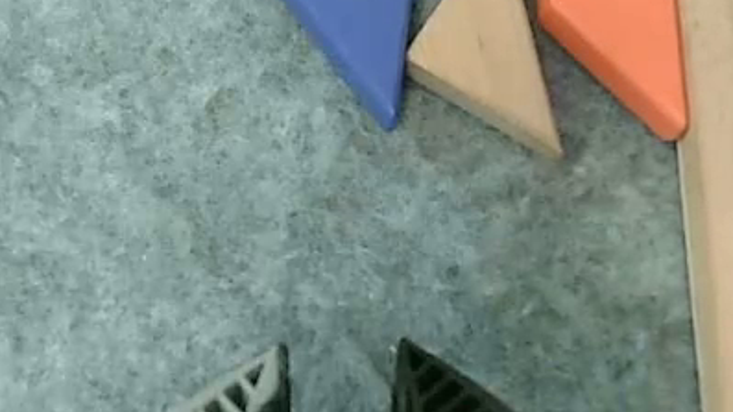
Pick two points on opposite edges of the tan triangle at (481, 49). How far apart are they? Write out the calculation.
True size ≈ 2.4 cm
Edge pixels: (409, 68), (532, 36)
Size in pixels = √((532 − 409)² + (68 − 36)²) = 127 px
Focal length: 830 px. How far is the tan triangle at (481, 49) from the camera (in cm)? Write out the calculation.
Depth = focal length × true size ÷ size in pixels = 830 × 2.4 ÷ 127 = 15.7 cm
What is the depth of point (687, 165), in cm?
15.8
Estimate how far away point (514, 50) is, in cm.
15.6
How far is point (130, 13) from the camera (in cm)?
16.4
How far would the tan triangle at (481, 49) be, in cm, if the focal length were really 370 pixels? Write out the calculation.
Depth = focal length × true size ÷ size in pixels = 370 × 2.4 ÷ 127 = 7.0 cm
